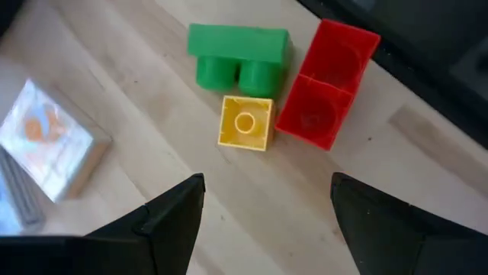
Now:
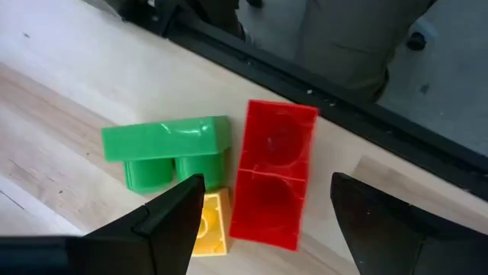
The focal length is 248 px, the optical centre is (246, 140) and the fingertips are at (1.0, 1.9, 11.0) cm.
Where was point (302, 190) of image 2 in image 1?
[348, 103]
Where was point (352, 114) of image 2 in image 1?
[405, 65]
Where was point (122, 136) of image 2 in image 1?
[205, 33]
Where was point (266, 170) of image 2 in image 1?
[321, 81]
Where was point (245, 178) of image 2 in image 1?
[301, 83]
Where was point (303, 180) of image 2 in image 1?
[352, 95]
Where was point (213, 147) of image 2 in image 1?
[279, 56]
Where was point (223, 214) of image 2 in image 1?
[270, 119]
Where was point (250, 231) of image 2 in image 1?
[294, 127]
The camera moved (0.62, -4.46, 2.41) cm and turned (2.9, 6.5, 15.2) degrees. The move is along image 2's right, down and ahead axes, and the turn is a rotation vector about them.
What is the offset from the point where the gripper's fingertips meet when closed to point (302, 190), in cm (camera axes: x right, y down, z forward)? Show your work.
Same point in image 1: (348, 103)
Lens distortion: small
With the camera's turn undone = (348, 103) rotated by (-2.9, -6.5, -15.2) degrees = (305, 96)
Parallax in y = 96 - 190 = -94 px
Pixels from centre = 96 - 140 = -44 px
Depth = (focal length * move down - pixels from centre * move ahead) / parallax = (248 * (-4.46) - (-44) * 2.41) / (-94) = (-1106.08 - (-106.04)) / (-94) = -1000.04 / (-94) = 10.6 cm
Right of the camera = (x - centre x) * depth / focal length = (302 - 246) * 10.6 / 248 = 2.4 cm
Down from the camera = (y - centre y) * depth / focal length = (190 - 140) * 10.6 / 248 = 2.1 cm
Offset = (right, down, depth) - fingertips = (2.4, 2.1, 10.6) - (1.0, 1.9, 11.0) = (1.4, 0.2, -0.4) cm
Between the fingers? yes
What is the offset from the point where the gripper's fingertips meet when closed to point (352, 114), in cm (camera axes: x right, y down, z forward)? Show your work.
Same point in image 1: (405, 65)
Lens distortion: small
With the camera's turn undone = (405, 65) rotated by (-2.9, -6.5, -15.2) degrees = (345, 50)
Parallax in y = 50 - 114 = -64 px
Pixels from centre = 50 - 140 = -90 px
Depth = (focal length * move down - pixels from centre * move ahead) / parallax = (248 * (-4.46) - (-90) * 2.41) / (-64) = (-1106.08 - (-216.9)) / (-64) = -889.18 / (-64) = 13.9 cm
Right of the camera = (x - centre x) * depth / focal length = (352 - 246) * 13.9 / 248 = 5.9 cm
Down from the camera = (y - centre y) * depth / focal length = (114 - 140) * 13.9 / 248 = -1.5 cm
Offset = (right, down, depth) - fingertips = (5.9, -1.5, 13.9) - (1.0, 1.9, 11.0) = (4.9, -3.4, 2.9) cm
Between the fingers? no
